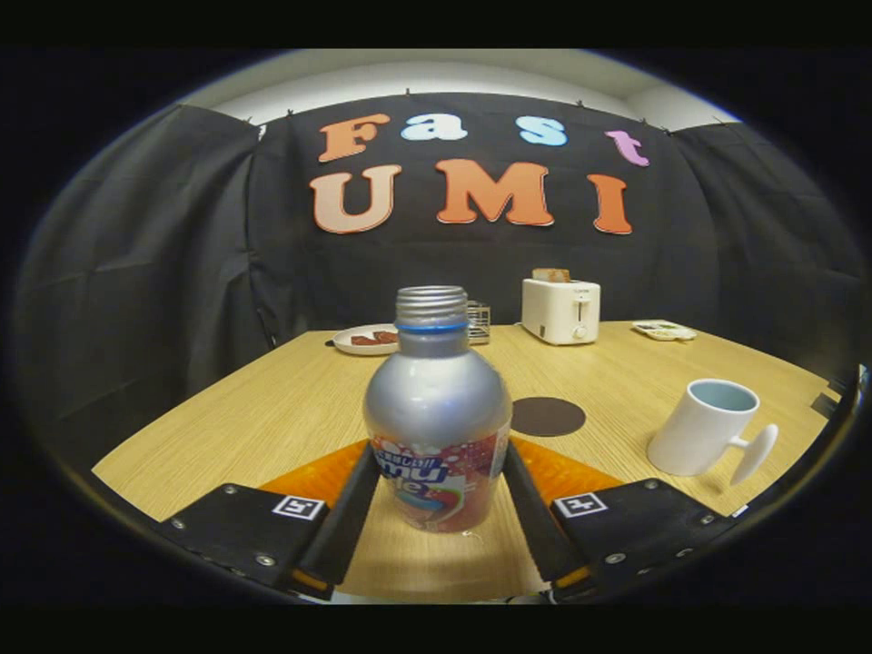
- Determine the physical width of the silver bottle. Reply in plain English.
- The width across the silver bottle works out to 0.060 metres.
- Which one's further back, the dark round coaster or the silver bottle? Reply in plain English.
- Of the dark round coaster and the silver bottle, the more distant from the viewpoint is the dark round coaster.
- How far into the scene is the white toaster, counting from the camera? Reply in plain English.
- The white toaster is at a depth of 0.521 metres.
